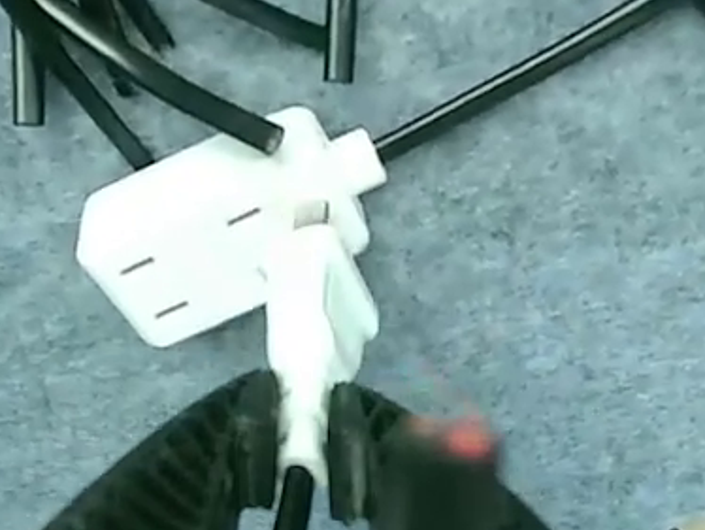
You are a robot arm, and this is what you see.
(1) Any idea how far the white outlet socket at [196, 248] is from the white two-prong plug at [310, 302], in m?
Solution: 0.028
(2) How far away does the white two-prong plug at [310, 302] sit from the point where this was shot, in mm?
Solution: 136
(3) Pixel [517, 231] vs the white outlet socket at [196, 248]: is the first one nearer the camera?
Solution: No
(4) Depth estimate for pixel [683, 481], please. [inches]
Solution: 8.4
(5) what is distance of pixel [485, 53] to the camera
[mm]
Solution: 158
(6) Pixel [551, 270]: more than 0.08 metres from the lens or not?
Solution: Yes
